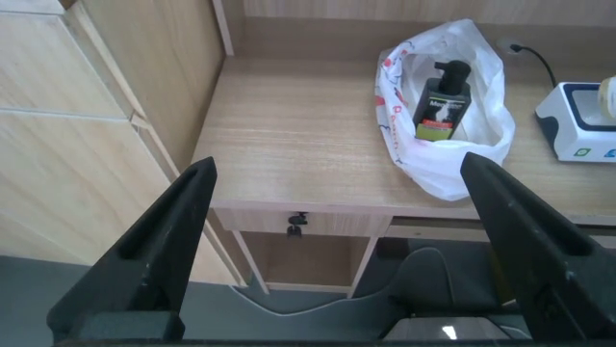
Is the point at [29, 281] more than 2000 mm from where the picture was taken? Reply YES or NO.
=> NO
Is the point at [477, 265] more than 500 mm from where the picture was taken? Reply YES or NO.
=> YES
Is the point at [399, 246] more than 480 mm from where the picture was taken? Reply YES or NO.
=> YES
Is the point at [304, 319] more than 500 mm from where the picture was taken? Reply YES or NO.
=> YES
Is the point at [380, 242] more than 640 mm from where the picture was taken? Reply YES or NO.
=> YES
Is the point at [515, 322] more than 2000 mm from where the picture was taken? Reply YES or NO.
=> NO
